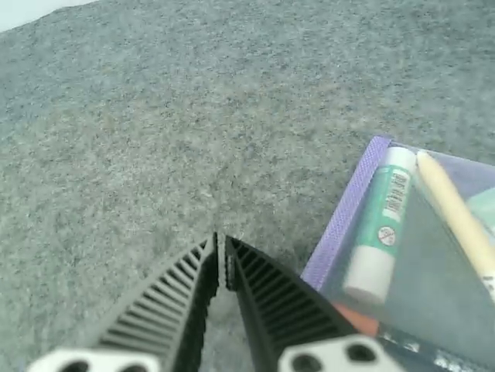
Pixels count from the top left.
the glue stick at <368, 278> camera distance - 16.8 centimeters
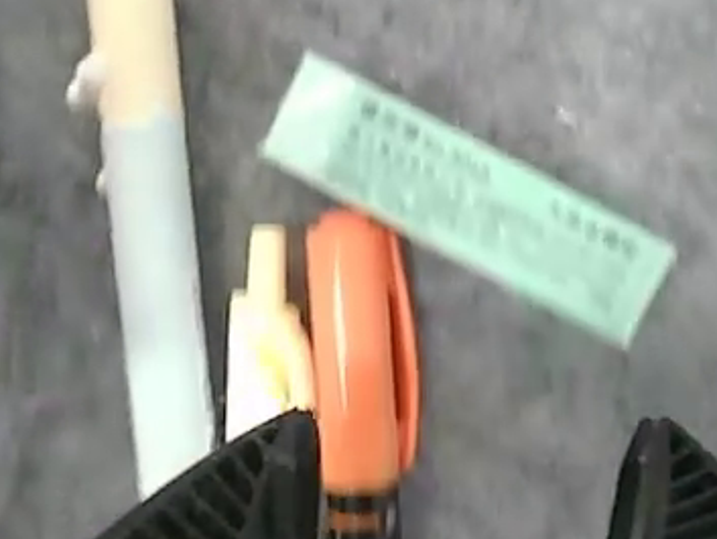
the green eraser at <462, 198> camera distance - 13.0 centimeters
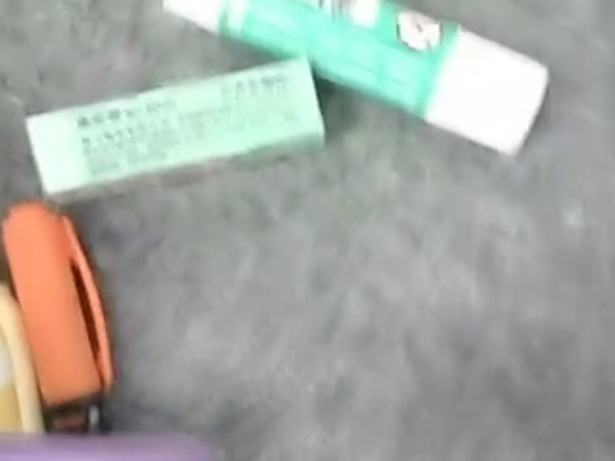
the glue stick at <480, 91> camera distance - 17.9 centimeters
